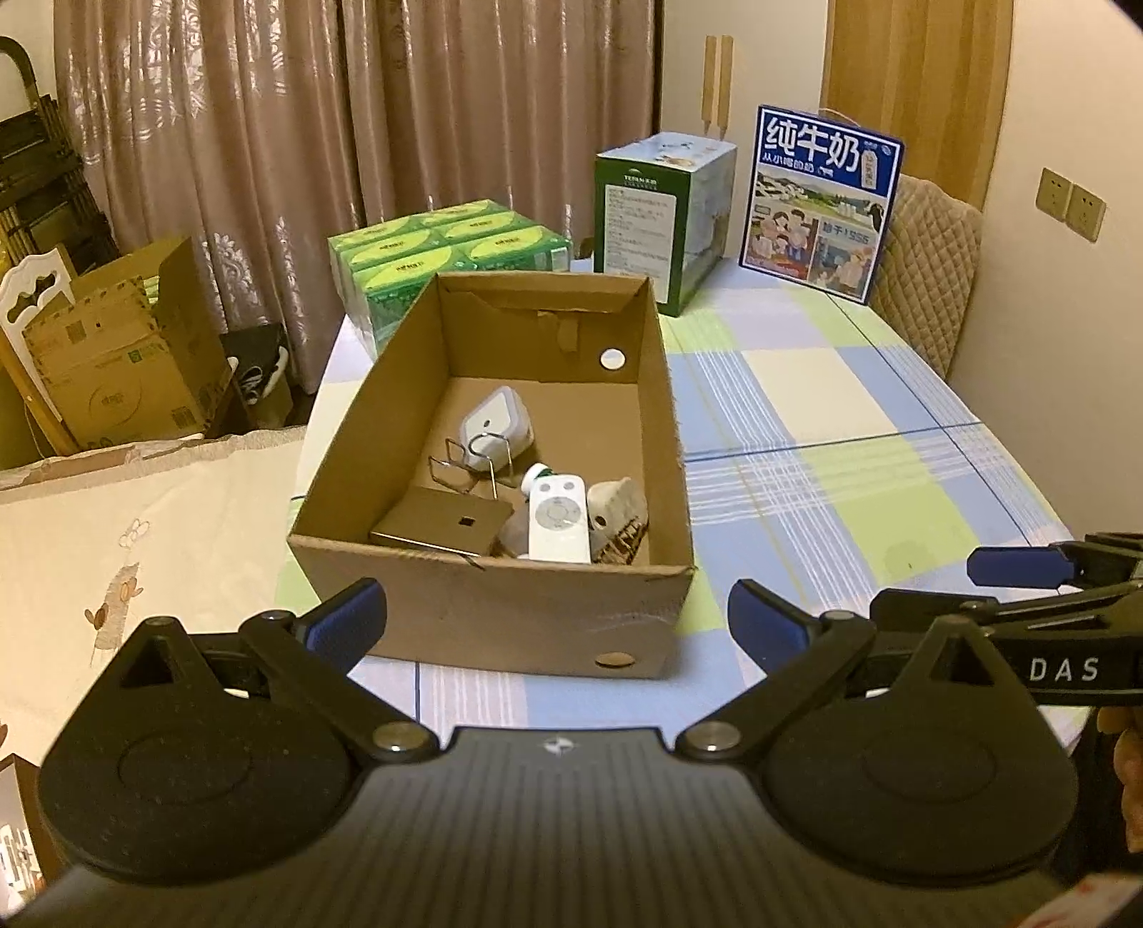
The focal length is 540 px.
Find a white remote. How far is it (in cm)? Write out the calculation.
Position in the image: (559, 525)
Edge pixels: (528, 518), (587, 518)
Size in pixels = 587 - 528 = 59 px
Actual size ≈ 4.1 cm
Depth = focal length * actual size / size in pixels = 540 * 4.1 / 59 = 37.5 cm
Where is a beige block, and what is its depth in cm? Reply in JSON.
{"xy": [620, 504], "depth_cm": 38.9}
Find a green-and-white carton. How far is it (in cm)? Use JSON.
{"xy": [658, 215], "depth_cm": 59.8}
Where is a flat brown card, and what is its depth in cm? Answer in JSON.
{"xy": [443, 529], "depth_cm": 39.1}
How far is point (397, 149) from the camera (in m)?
1.294
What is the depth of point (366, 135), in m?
1.197
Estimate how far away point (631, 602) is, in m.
0.262
